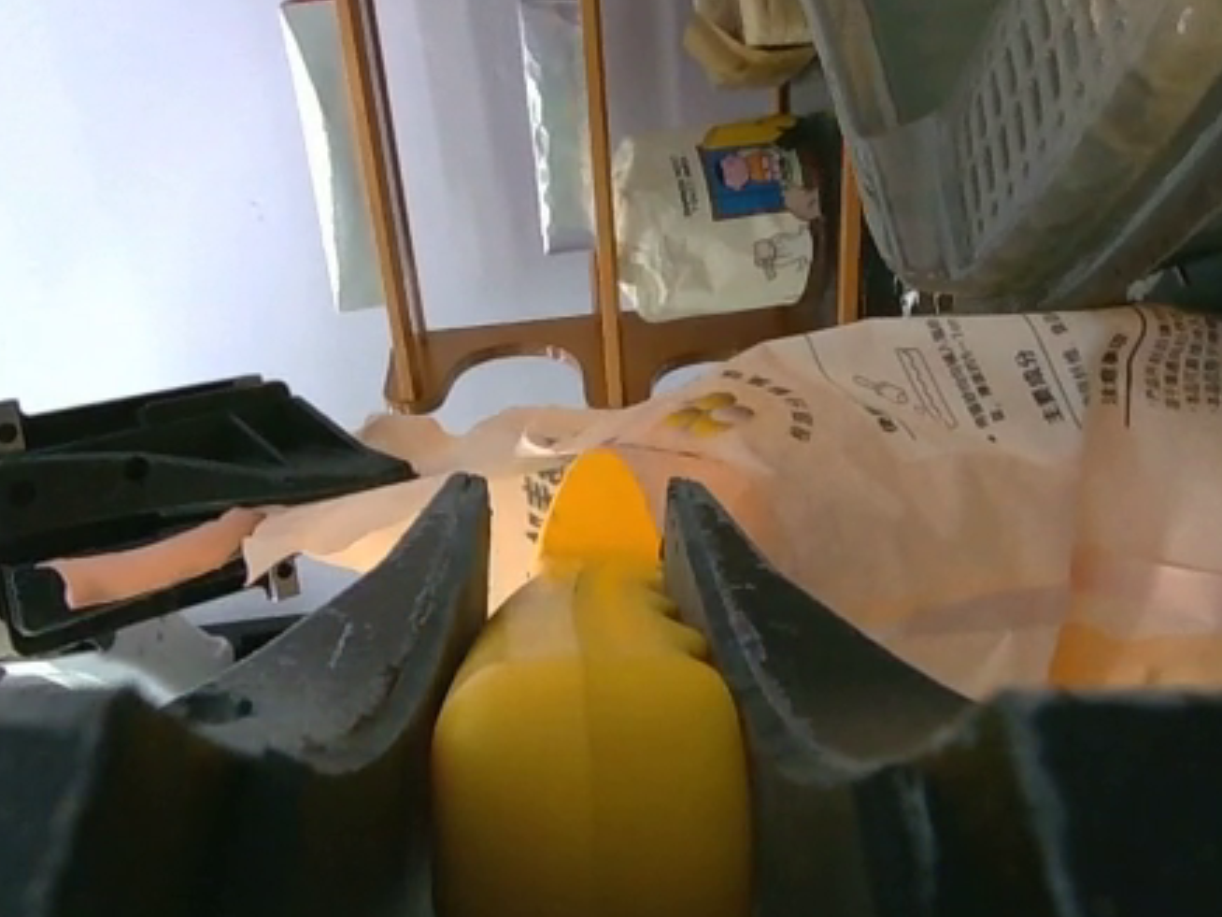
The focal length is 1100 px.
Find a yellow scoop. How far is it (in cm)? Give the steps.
Pixel: (592, 809)
Edges: (439, 728), (739, 721)
Span in pixels = sqrt((739 - 439)**2 + (728 - 721)**2) = 300 px
True span ~ 2.1 cm
Depth = focal length * true span / span in pixels = 1100 * 2.1 / 300 = 7.7 cm
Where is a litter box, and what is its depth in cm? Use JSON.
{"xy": [1108, 93], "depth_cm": 20.9}
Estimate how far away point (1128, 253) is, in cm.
23.4
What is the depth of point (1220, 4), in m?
0.177
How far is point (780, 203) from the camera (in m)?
0.658
